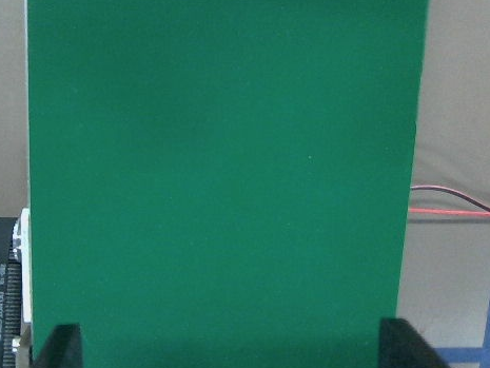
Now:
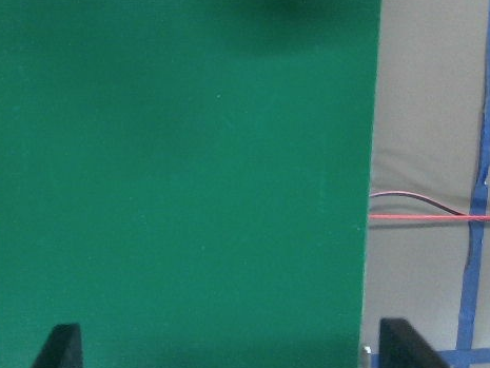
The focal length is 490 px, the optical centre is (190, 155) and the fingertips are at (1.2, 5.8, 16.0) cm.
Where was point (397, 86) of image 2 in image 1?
[434, 82]
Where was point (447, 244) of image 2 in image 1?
[479, 241]
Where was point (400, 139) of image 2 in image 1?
[435, 134]
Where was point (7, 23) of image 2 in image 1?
[59, 14]
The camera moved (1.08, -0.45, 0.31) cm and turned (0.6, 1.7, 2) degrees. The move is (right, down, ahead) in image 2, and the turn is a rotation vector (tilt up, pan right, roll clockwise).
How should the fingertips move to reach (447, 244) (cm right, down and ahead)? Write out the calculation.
Same point in image 1: (479, 241)
Lens distortion: small
Without the rotation = (479, 241) rotated by (-0.6, -1.7, -2) degrees = (463, 235)
Parallax in x = 463 - 447 = 16 px
Pixels from centre = 463 - 190 = 273 px
Depth = (focal length * move right - pixels from centre * move ahead) / parallax = (490 * 1.08 - 273 * 0.31) / 16 = (529.2 - 84.63) / 16 = 444.57 / 16 = 27.8 cm
Right of the camera = (x - centre x) * depth / focal length = (447 - 190) * 27.8 / 490 = 14.6 cm
Down from the camera = (y - centre y) * depth / focal length = (244 - 155) * 27.8 / 490 = 5.0 cm
From the fingertips = (right, down, depth) - fingertips = (14.6, 5.0, 27.8) - (1.2, 5.8, 16.0) = (13.4, -0.8, 11.8) cm
Is that point where the fingertips would close? no
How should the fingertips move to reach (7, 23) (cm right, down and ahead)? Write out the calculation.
Same point in image 1: (59, 14)
Lens distortion: small
Without the rotation = (59, 14) rotated by (-0.6, -1.7, -2) degrees = (39, 23)
Parallax in x = 39 - 7 = 32 px
Pixels from centre = 39 - 190 = -151 px
Depth = (focal length * move right - pixels from centre * move ahead) / parallax = (490 * 1.08 - (-151) * 0.31) / 32 = (529.2 - (-46.81)) / 32 = 576.01 / 32 = 18.0 cm
Right of the camera = (x - centre x) * depth / focal length = (7 - 190) * 18.0 / 490 = -6.7 cm
Down from the camera = (y - centre y) * depth / focal length = (23 - 155) * 18.0 / 490 = -4.8 cm
From the fingertips = (right, down, depth) - fingertips = (-6.7, -4.8, 18.0) - (1.2, 5.8, 16.0) = (-7.9, -10.6, 2.0) cm
Is that point where the fingertips would close? no
